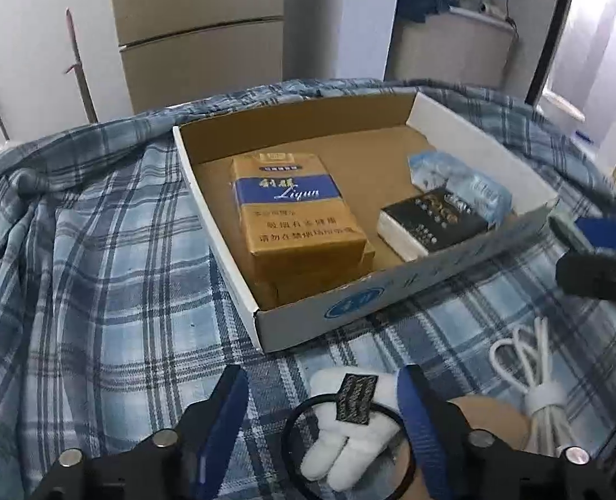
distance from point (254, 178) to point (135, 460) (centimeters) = 15.0
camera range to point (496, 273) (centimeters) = 20.7
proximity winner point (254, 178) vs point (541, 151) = point (254, 178)
